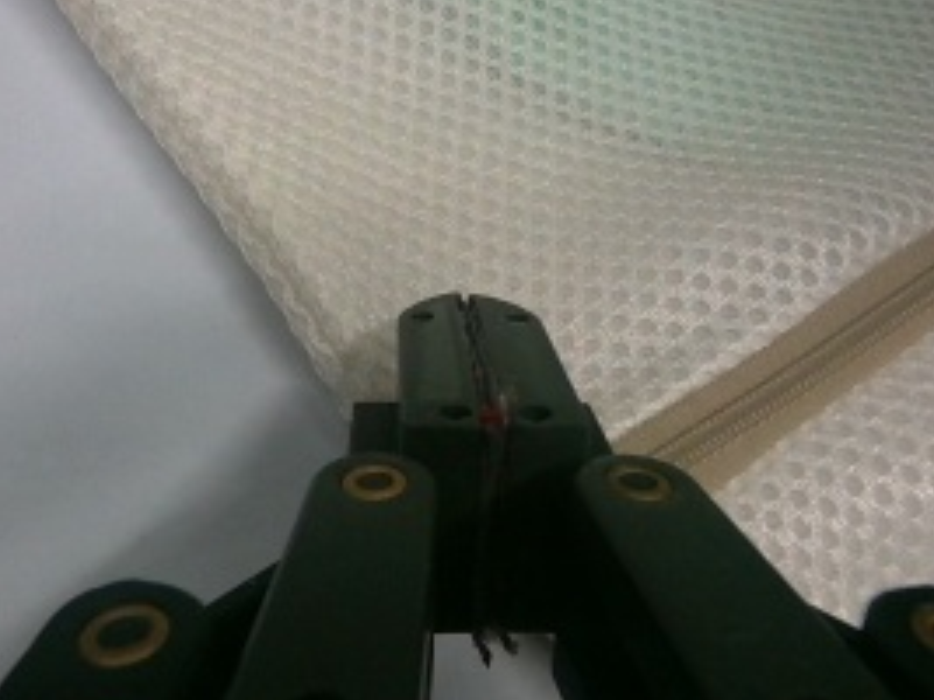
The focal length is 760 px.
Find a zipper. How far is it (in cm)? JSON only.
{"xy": [718, 428], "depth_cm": 10.2}
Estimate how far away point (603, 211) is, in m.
0.132
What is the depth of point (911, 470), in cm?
10.4
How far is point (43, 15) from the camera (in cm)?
13.3
